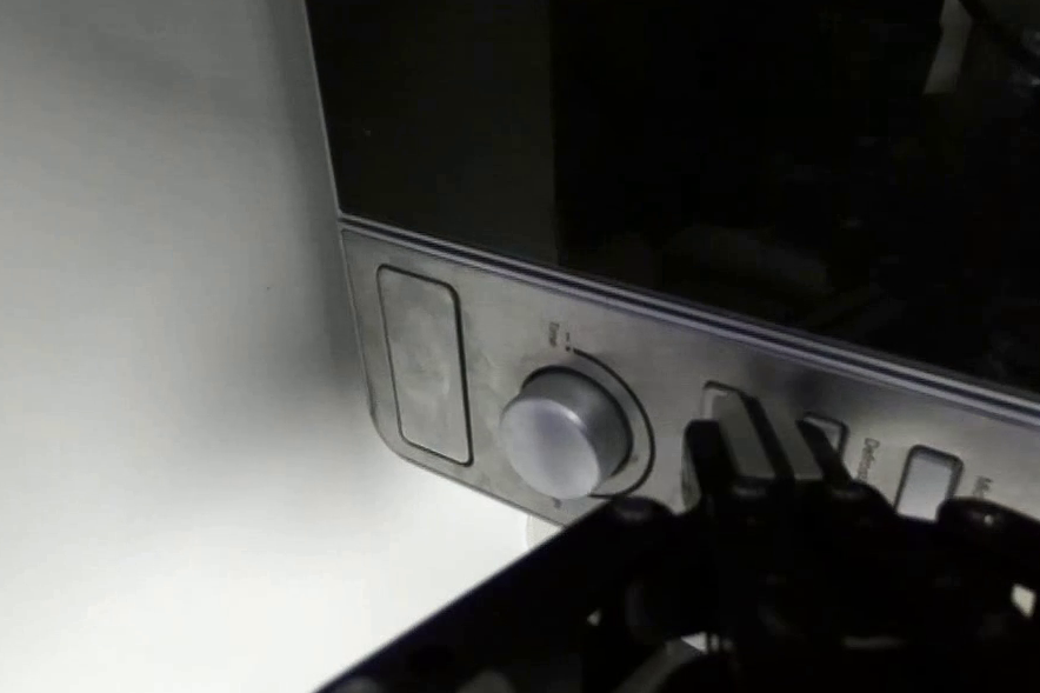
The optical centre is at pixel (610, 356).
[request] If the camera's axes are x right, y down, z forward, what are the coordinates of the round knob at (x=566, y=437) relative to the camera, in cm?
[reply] -1.0, 1.8, 19.4
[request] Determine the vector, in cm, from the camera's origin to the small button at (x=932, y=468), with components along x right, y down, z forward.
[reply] 5.9, 2.0, 15.7
